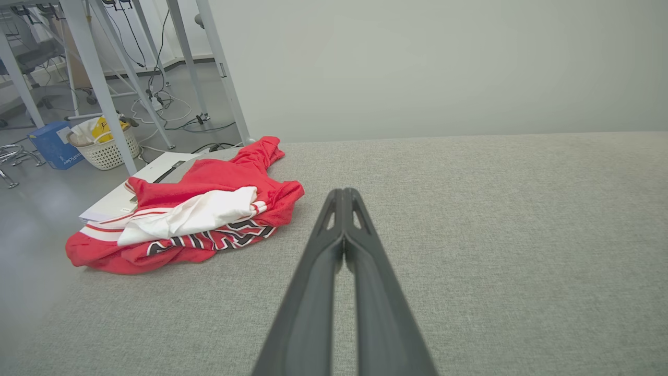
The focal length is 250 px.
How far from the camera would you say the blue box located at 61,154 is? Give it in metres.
1.175 metres
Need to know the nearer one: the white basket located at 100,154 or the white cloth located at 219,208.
the white cloth
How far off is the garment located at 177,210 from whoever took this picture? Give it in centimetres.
25.6 centimetres
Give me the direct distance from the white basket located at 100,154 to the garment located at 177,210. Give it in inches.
49.3 inches
